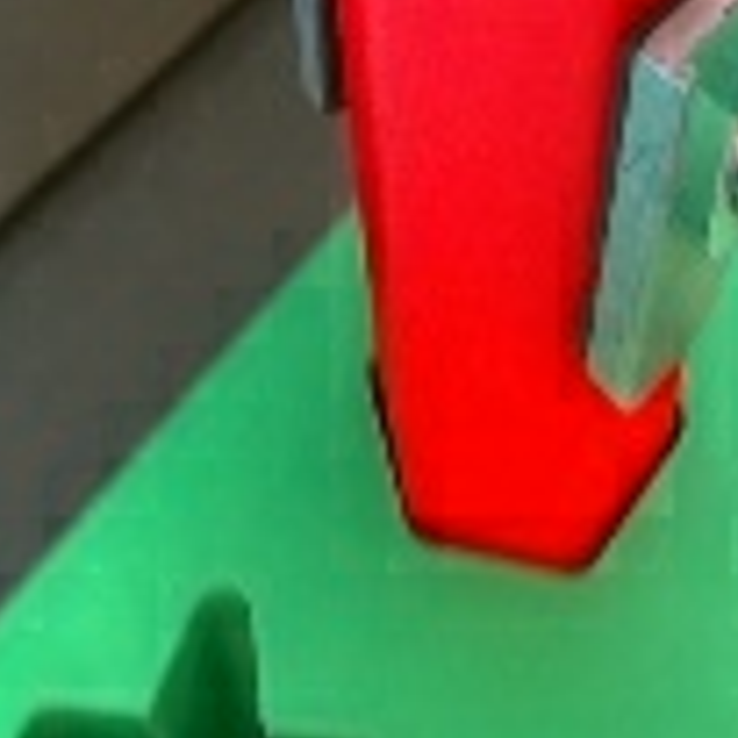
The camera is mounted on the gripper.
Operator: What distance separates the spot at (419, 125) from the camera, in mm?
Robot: 131 millimetres
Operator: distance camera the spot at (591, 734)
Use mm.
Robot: 163 millimetres
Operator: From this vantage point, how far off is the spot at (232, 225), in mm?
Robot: 278 millimetres
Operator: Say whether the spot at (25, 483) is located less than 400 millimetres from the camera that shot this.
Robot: Yes
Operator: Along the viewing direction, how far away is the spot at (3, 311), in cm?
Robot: 27.5 centimetres
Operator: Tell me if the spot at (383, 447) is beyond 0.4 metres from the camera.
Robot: No
